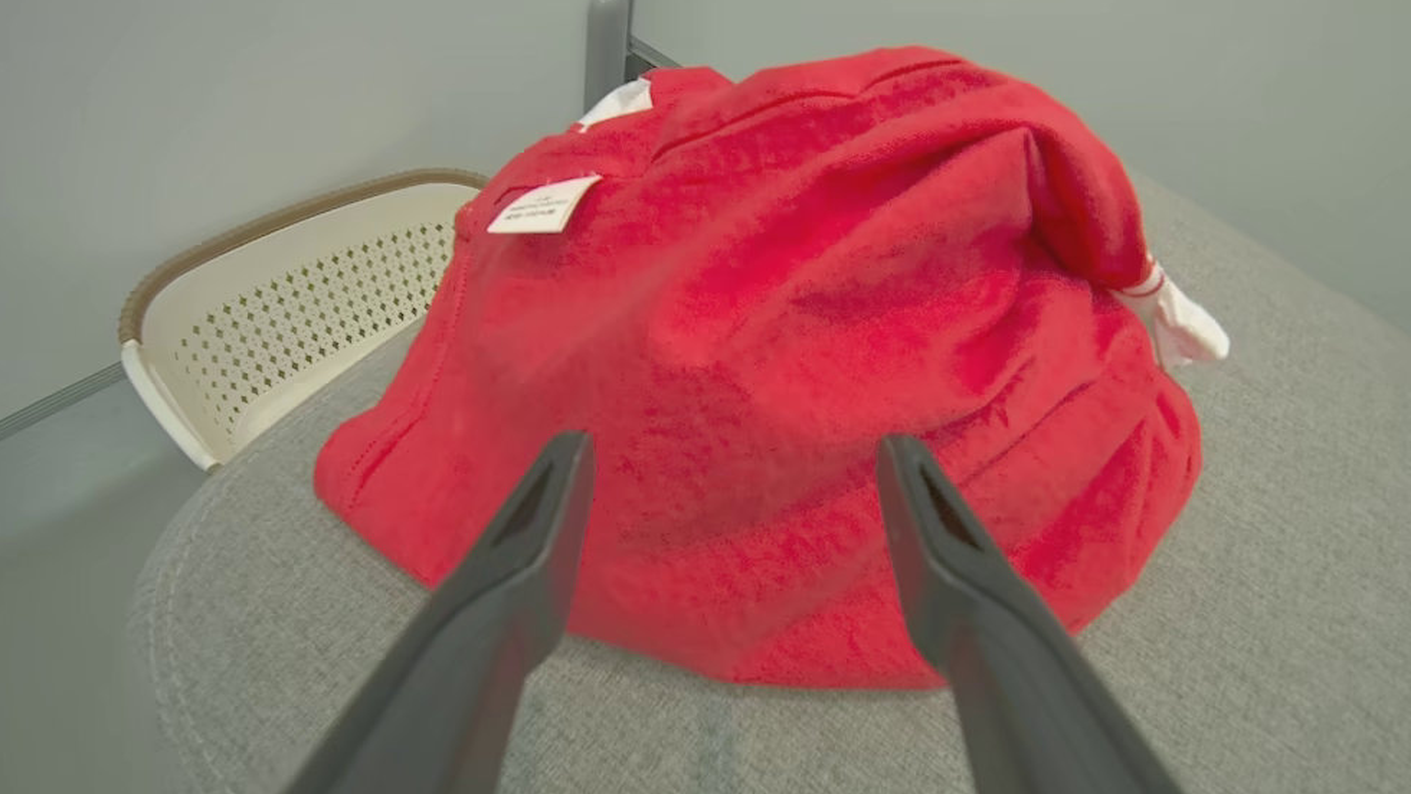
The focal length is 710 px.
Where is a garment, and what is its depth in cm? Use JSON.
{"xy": [840, 258], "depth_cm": 13.8}
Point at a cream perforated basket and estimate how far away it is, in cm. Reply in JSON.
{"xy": [269, 306], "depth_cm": 54.6}
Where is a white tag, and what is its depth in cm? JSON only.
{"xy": [539, 212], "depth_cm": 20.8}
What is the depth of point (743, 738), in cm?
18.0
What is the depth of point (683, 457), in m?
0.143
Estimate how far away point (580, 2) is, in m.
0.612
